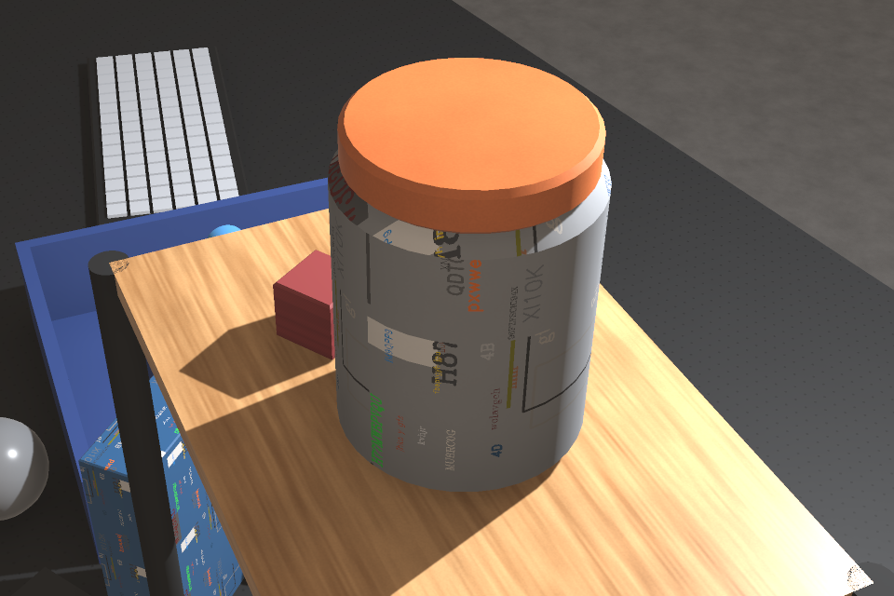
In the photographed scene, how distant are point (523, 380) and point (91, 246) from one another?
651 millimetres

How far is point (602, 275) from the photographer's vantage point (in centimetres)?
107.3

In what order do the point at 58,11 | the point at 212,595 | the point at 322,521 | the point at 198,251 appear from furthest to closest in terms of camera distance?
the point at 58,11 > the point at 212,595 > the point at 198,251 > the point at 322,521

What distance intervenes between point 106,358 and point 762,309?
628 millimetres

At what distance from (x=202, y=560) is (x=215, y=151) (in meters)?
0.515

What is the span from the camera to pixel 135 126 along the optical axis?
3.960 ft

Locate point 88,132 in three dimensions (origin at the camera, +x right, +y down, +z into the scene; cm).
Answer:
(-33.8, -15.6, 122.8)

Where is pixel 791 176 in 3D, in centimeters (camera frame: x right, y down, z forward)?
(70.5, -24.9, 266.5)

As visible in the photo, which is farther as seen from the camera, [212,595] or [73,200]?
[73,200]

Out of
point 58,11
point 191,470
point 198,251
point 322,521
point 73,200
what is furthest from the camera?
point 58,11

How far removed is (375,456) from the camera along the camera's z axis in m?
0.434

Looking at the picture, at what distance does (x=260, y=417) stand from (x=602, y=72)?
2.624m

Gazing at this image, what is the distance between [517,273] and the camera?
1.230 feet

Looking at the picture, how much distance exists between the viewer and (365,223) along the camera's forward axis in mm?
379

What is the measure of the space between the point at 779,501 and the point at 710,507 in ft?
0.080

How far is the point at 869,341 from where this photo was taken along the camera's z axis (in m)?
1.014

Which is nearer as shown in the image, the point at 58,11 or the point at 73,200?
the point at 73,200

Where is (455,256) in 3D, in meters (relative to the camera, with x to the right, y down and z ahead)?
(0.003, -0.012, 0.369)

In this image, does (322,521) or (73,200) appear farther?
(73,200)

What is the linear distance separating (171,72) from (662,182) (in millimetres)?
494

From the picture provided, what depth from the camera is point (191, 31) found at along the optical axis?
4.569ft

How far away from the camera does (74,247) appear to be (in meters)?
0.976

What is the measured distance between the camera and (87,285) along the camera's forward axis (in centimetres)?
100.0
